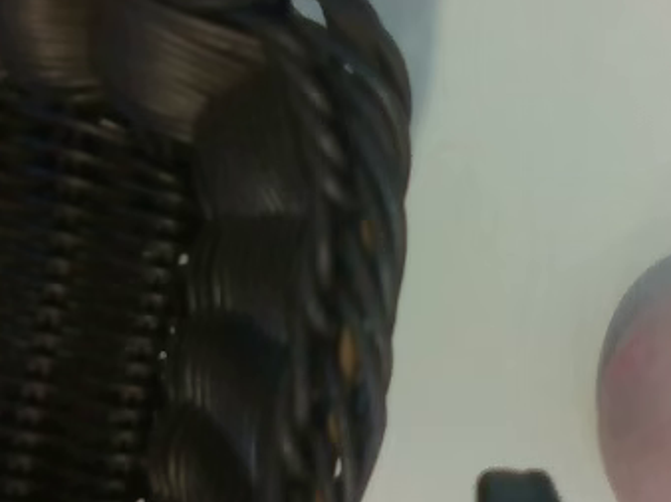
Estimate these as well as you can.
(1) What distance is point (582, 139) from the camera at? Answer in centimetres.
Solution: It's roughly 24.5 cm from the lens.
(2) Is it point (449, 334) or point (372, 139) that's closer to the camera?
Solution: I'd say point (372, 139).
(3) From the camera, how far is point (618, 46)? Answer in centimetres.
Solution: That's 24.3 cm.
(4) camera to point (336, 366) distance pls
Answer in centimetres.
Solution: Somewhere near 15.8 cm.
(5) Not the pixel distance, the real one: how far is point (449, 334) from point (106, 229)? Answer in centimetres.
Solution: It's about 8.6 cm.
(6) How far apart, point to point, are point (582, 139) and point (372, 139)? Answer in centimetres.
Solution: Roughly 10.7 cm.
(7) Estimate how far from the lens point (137, 401) is. Answer in centimetres.
Solution: 24.7 cm.
